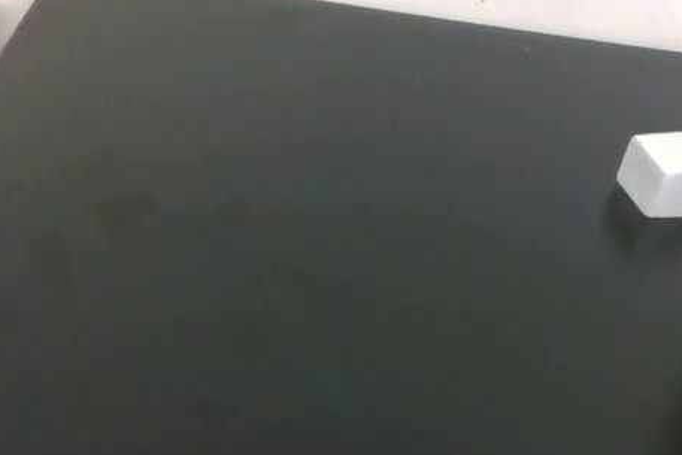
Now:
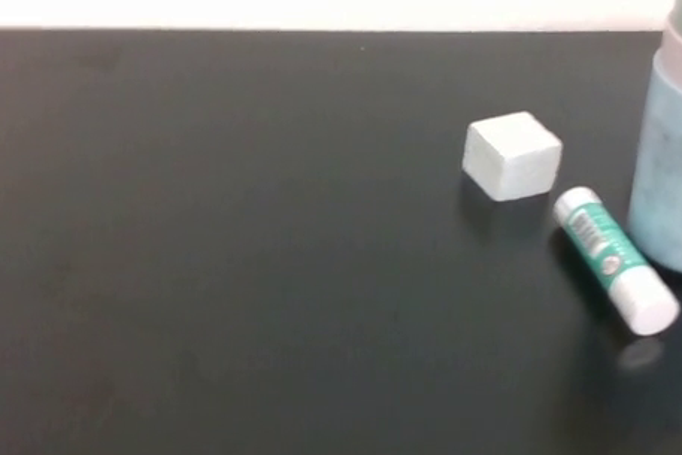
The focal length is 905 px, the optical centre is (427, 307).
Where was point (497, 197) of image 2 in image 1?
[649, 213]
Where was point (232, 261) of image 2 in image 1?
[384, 239]
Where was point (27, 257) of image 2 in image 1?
[199, 206]
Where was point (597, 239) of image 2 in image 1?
out of view
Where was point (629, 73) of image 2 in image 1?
out of view
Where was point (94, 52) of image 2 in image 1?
[275, 21]
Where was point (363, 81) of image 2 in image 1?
[526, 80]
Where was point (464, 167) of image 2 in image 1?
[619, 179]
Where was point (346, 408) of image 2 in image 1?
[481, 397]
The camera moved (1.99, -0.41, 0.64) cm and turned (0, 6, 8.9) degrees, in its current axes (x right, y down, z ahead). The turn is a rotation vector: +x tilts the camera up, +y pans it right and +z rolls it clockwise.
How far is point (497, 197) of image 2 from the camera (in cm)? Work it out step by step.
Match in image 1: (649, 213)
Lens distortion: small
With the camera's turn undone = (649, 213) rotated by (0, -6, -8.9) degrees = (534, 189)
Disparity in x = 534 - 497 = 37 px
Pixels from centre = 534 - 427 = 107 px
Depth = (focal length * move right - pixels from centre * move ahead) / disparity = (905 * 1.99 - 107 * 0.64) / 37 = (1800.95 - 68.48) / 37 = 1732.47 / 37 = 46.8 cm
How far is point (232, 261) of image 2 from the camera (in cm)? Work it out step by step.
Match in image 1: (384, 239)
Lens distortion: small
With the camera's turn undone = (384, 239) rotated by (0, -6, -8.9) degrees = (278, 253)
Disparity in x = 278 - 232 = 46 px
Pixels from centre = 278 - 427 = -149 px
Depth = (focal length * move right - pixels from centre * move ahead) / disparity = (905 * 1.99 - (-149) * 0.64) / 46 = (1800.95 - (-95.36)) / 46 = 1896.31 / 46 = 41.2 cm
